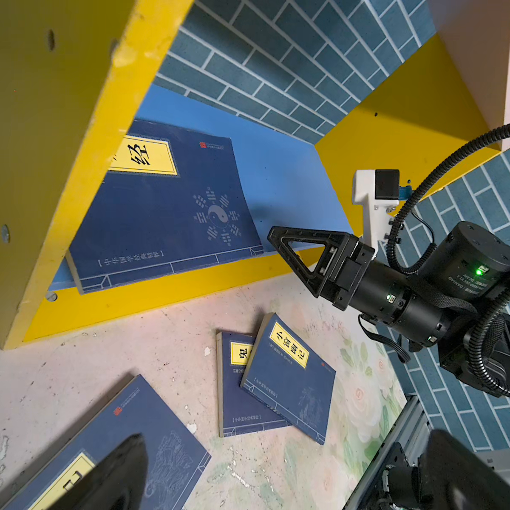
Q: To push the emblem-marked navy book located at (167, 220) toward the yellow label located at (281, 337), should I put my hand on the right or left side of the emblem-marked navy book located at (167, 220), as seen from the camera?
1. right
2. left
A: 2. left
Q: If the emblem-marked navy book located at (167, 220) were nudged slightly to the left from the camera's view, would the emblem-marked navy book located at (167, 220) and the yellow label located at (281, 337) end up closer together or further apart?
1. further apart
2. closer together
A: 1. further apart
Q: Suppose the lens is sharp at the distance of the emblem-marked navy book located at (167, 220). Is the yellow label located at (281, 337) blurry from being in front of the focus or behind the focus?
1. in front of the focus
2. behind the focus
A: 2. behind the focus
